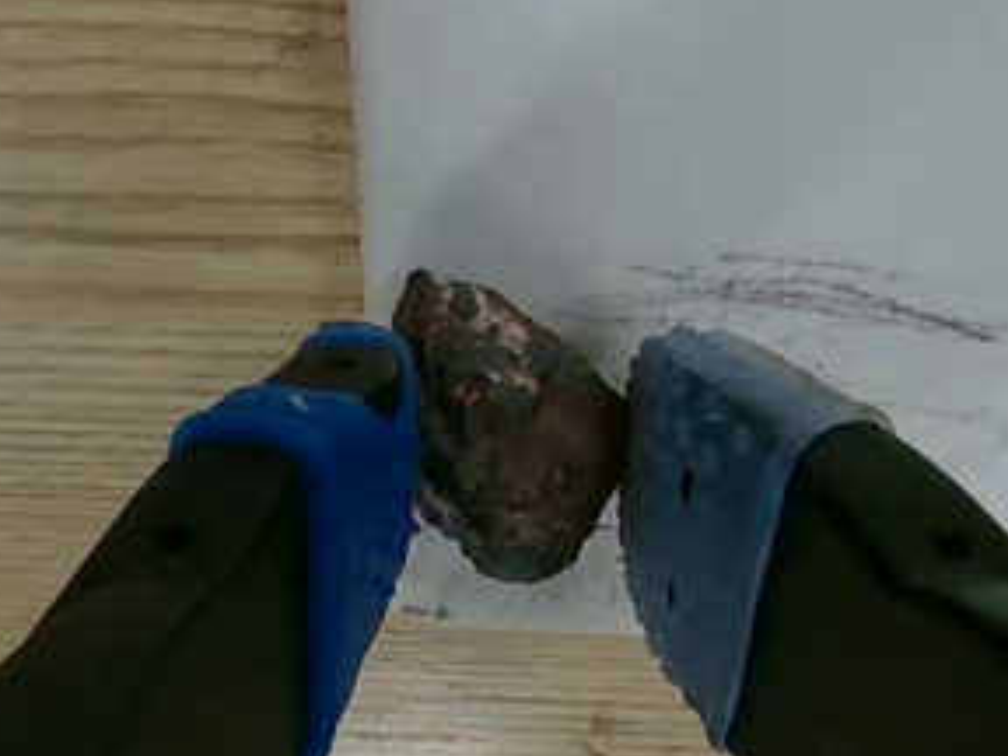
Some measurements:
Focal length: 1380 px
How far back from the lens is the small rough brown mineral in mm? Number only.
=> 132
How far should the jaws open to grab the small rough brown mineral in mm? Number only.
=> 19
